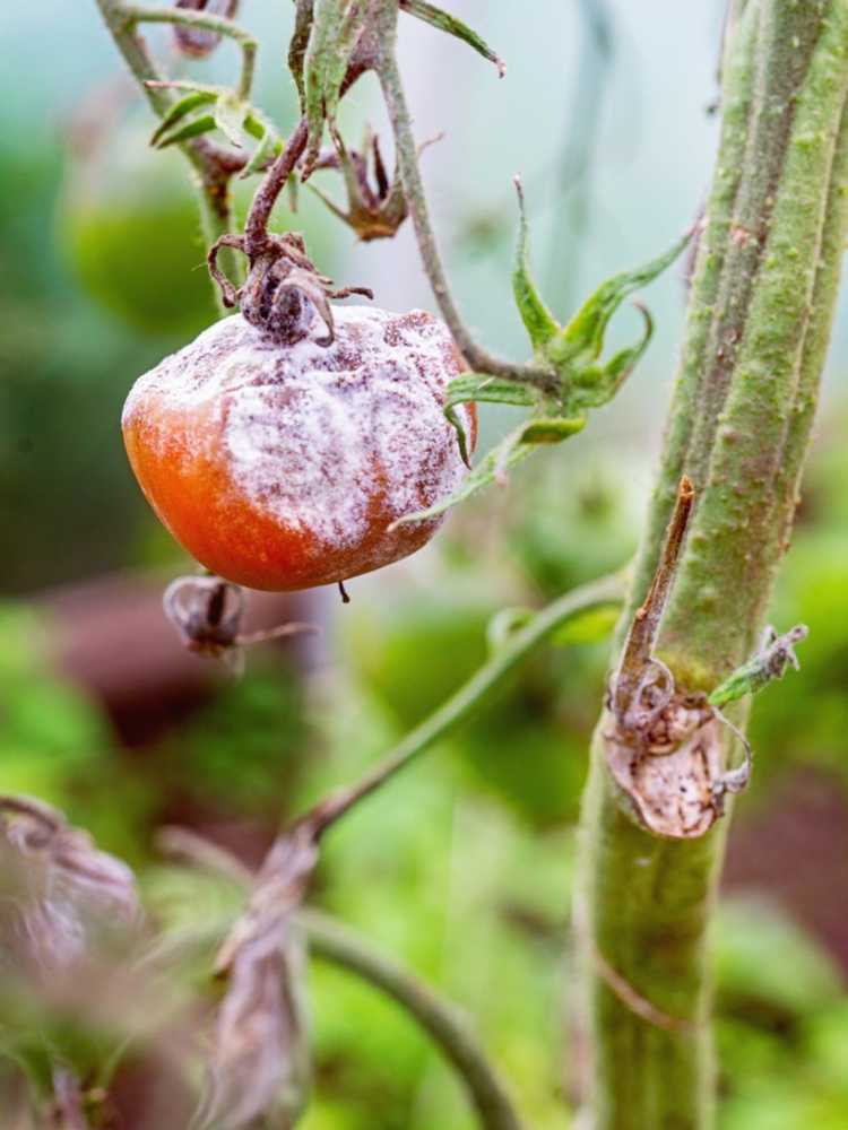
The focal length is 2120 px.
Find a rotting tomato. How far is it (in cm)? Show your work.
Location: (300, 445)
Opposite edges: (137, 476), (473, 408)
Apparent span = sqrt((473 - 137)^2 + (476 - 408)^2) = 343 px
True span: about 5.2 cm
Distance = focal length * true span / apparent span = 2120 * 5.2 / 343 = 32.1 cm
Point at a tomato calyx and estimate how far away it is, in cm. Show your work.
Location: (280, 287)
Opposite edges: (209, 249), (332, 319)
Apparent span = sqrt((332 - 209)^2 + (319 - 249)^2) = 142 px
True span: about 2.1 cm
Distance = focal length * true span / apparent span = 2120 * 2.1 / 142 = 31.4 cm
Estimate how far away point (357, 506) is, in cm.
31.9
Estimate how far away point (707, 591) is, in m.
0.358
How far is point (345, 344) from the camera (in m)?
0.328
